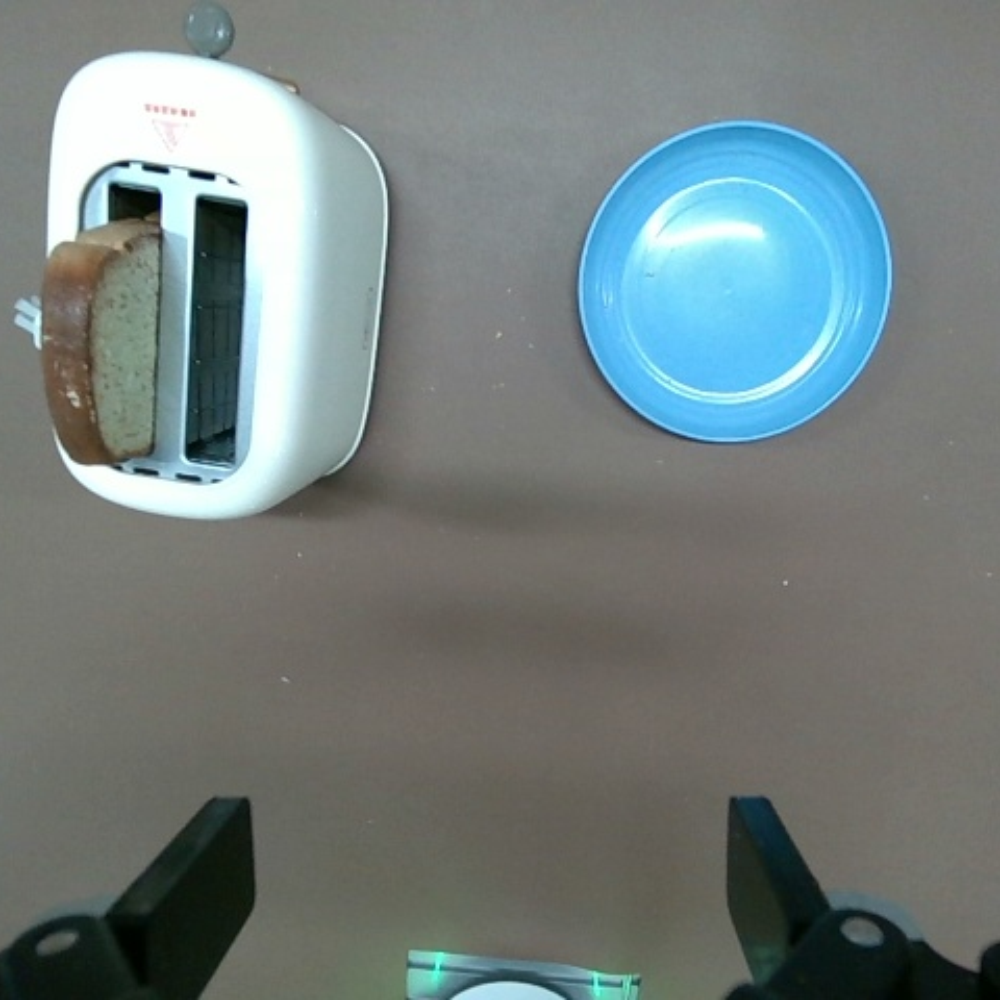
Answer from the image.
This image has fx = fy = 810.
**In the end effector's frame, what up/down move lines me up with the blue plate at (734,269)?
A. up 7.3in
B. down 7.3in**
A

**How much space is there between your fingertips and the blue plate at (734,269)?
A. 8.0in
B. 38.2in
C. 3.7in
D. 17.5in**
D

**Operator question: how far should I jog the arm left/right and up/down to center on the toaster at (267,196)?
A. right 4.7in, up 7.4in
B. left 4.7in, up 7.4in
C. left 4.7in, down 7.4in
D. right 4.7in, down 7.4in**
B

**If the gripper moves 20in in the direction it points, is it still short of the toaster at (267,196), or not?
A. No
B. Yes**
A

